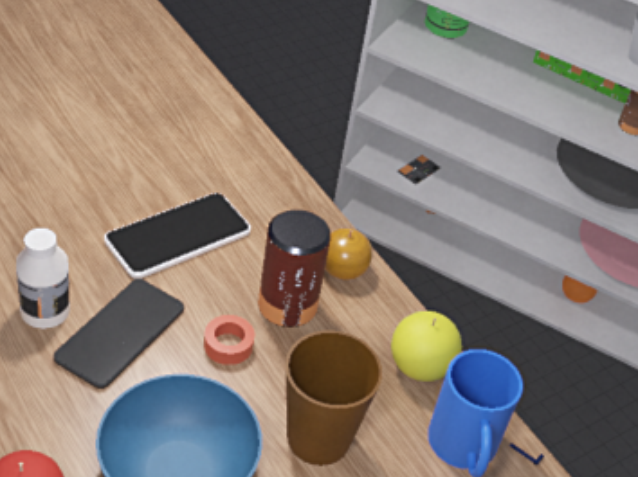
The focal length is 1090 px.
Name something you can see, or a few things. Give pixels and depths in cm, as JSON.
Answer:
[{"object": "bowl", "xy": [179, 445], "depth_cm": 106.1}, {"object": "phone", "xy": [118, 333], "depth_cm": 114.4}]

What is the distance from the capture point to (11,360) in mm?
1113

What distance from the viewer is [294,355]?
1.030 metres

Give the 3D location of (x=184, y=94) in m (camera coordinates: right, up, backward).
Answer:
(-0.178, 0.192, -1.453)

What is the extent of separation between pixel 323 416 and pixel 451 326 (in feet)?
0.678

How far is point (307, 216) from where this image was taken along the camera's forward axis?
3.736 ft

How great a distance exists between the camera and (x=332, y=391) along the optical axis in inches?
42.87

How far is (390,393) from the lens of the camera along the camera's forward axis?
1.143 metres

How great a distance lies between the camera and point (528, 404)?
2.071 m

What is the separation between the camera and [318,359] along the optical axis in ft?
3.479

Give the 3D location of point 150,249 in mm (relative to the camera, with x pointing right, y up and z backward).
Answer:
(-189, -12, -1235)

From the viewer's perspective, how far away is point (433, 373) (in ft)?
3.684
